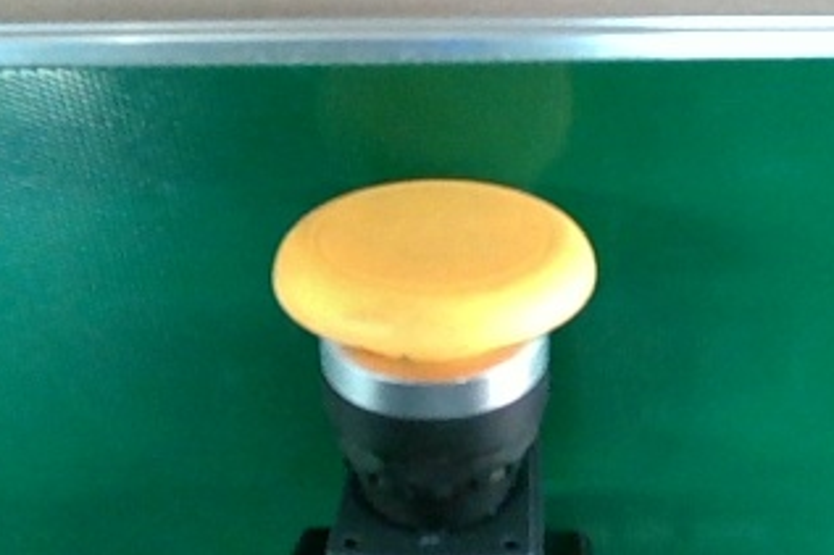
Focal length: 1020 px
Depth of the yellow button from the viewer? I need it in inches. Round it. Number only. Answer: 5
